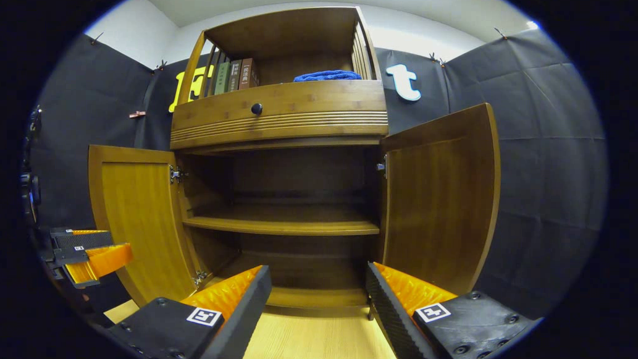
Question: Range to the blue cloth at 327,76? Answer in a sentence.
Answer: Along the camera's viewing axis, the blue cloth at 327,76 is 47.7 centimetres out.

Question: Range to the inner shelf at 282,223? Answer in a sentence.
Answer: Along the camera's viewing axis, the inner shelf at 282,223 is 49.0 centimetres out.

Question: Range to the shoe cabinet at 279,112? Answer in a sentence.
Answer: Along the camera's viewing axis, the shoe cabinet at 279,112 is 40.0 centimetres out.

